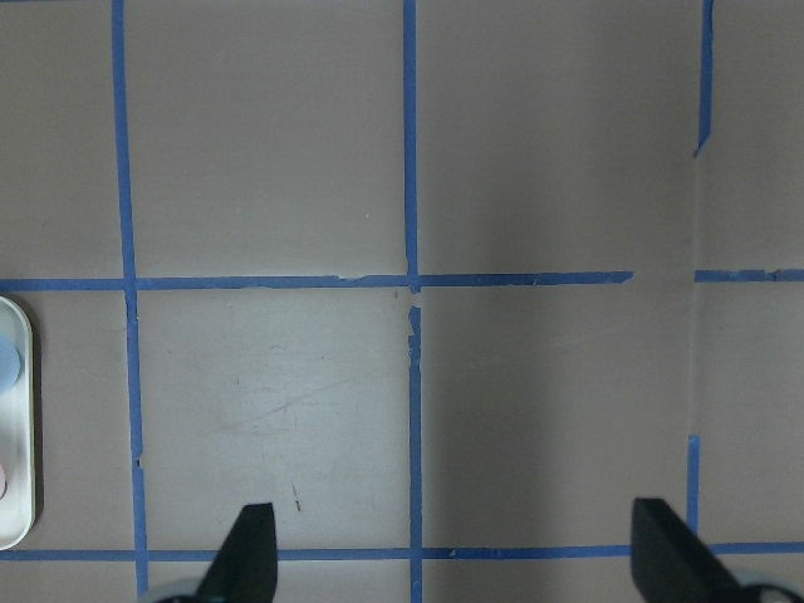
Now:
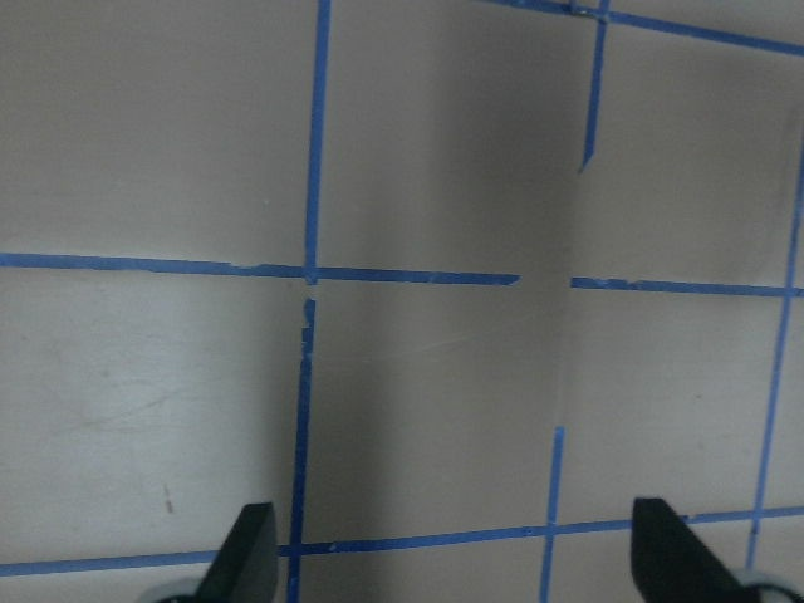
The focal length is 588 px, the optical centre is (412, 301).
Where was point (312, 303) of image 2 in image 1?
[417, 310]
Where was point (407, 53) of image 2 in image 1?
[497, 56]
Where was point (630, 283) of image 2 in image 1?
[768, 272]
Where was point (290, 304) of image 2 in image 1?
[396, 313]
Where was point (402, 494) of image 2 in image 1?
[519, 502]
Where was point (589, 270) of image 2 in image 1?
[716, 261]
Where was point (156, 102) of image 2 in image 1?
[267, 135]
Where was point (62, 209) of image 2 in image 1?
[195, 238]
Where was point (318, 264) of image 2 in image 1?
[420, 272]
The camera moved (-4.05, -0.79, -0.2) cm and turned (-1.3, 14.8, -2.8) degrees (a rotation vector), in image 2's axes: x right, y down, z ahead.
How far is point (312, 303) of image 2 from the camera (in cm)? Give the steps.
Match in image 1: (417, 310)
Lens distortion: small
Corrected for the turn = (417, 310) rotated by (1.3, -14.8, 2.8) degrees = (262, 293)
Parallax in x = 262 - 312 = -50 px
Pixels from centre = 262 - 412 = -150 px
Depth = (focal length * move right - pixels from centre * move ahead) / parallax = (588 * (-4.05) - (-150) * (-0.2)) / (-50) = (-2381.4 - 30) / (-50) = -2411.4 / (-50) = 48.2 cm
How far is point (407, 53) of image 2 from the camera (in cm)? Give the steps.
Match in image 1: (497, 56)
Lens distortion: small
Corrected for the turn = (497, 56) rotated by (1.3, -14.8, 2.8) degrees = (357, 43)
Parallax in x = 357 - 407 = -50 px
Pixels from centre = 357 - 412 = -55 px
Depth = (focal length * move right - pixels from centre * move ahead) / parallax = (588 * (-4.05) - (-55) * (-0.2)) / (-50) = (-2381.4 - 11) / (-50) = -2392.4 / (-50) = 47.8 cm
